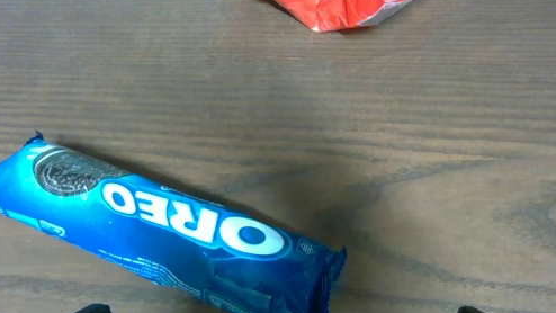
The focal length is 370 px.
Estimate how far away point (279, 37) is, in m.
0.249
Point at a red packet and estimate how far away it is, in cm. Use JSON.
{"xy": [328, 11], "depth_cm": 23.8}
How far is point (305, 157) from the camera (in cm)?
21.8
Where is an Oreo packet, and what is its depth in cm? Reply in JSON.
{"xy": [188, 242], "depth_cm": 16.1}
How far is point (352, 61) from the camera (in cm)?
24.1
